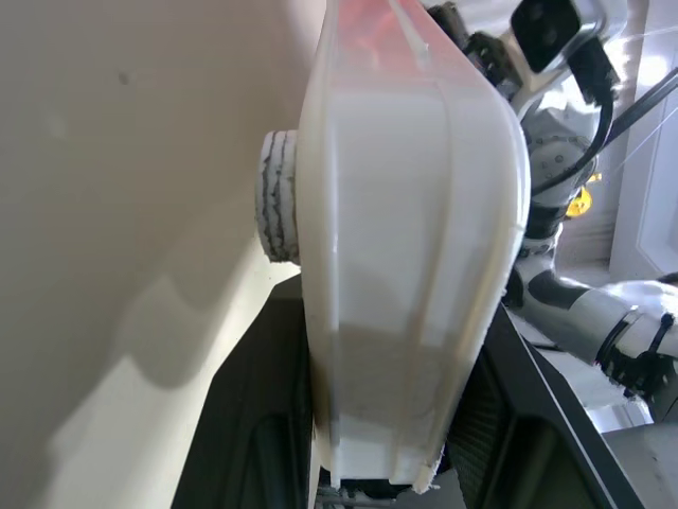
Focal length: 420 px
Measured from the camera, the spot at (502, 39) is 23.7 cm away.
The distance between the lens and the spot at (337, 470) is 7.7 cm.
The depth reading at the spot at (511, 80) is 23.8 cm.
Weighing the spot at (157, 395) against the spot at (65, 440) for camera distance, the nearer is the spot at (65, 440).
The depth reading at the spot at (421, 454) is 7.2 cm.
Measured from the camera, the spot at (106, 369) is 7.9 cm away.
